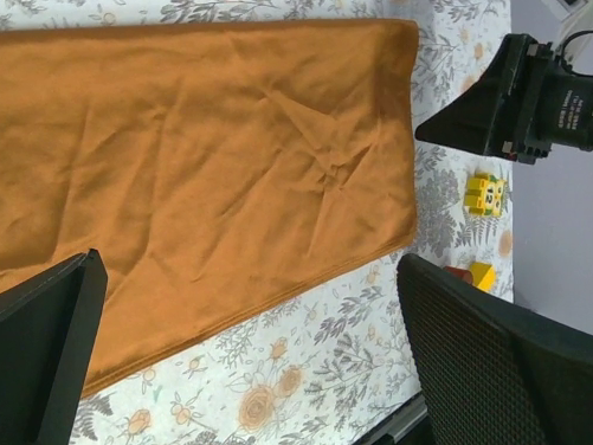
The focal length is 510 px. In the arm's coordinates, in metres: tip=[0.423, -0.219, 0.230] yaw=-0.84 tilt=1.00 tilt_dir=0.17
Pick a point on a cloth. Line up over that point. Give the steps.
Cloth: pixel (194, 148)
Going straight down, the gripper lands at: (30, 204)
Error right in the image ≈ 0.118 m
Error up in the image ≈ 0.035 m
Image right, in the arm's axes = (cos(yaw), sin(yaw)) = (cos(-0.84), sin(-0.84)) = (0.667, -0.745)
Image up, in the arm's axes = (-sin(yaw), cos(yaw)) = (0.745, 0.667)
Move = error right × image right + error up × image up = 0.118 × (0.667, -0.745) + 0.035 × (0.745, 0.667) = (0.105, -0.065) m
New position = tip + move = (0.423, -0.219) + (0.105, -0.065) = (0.528, -0.284) m
Length of the move = √(0.105² + (-0.065)²) = 0.123 m
Already lined up (within 0.02 m)? 0.123 ≥ 0.02, so no
